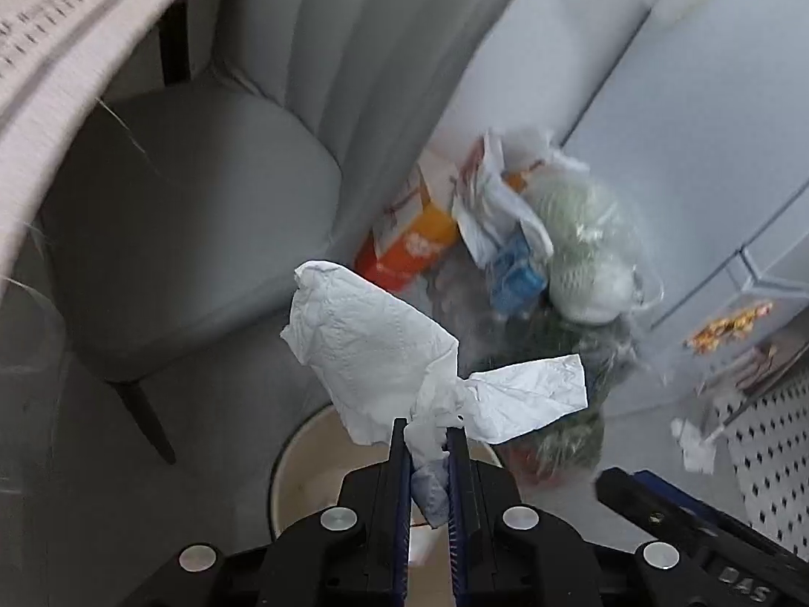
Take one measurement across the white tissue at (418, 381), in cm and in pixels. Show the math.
Real size ≈ 9.8 cm
Edge pixels: (283, 330), (539, 427)
Size in the image = √((539 − 283)² + (427 − 330)²) = 274 px
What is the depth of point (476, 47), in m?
0.341
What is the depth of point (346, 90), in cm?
53.6
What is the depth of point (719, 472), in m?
1.143
